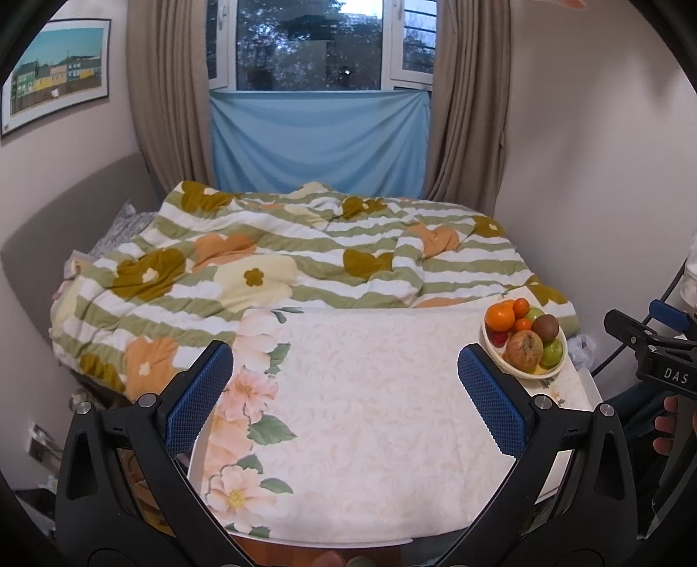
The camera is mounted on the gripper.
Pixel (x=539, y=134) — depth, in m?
Pixel (x=539, y=134) sits about 0.915 metres away.
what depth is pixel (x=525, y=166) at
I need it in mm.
Roughly 1076 millimetres from the viewpoint.
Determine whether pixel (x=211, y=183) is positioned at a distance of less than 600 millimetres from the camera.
no
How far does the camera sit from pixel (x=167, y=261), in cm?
It's 84.9 centimetres away.
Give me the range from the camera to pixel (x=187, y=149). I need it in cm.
It's about 122.1 centimetres away.
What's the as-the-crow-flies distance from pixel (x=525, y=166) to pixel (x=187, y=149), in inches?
About 71.8 inches, straight-line.
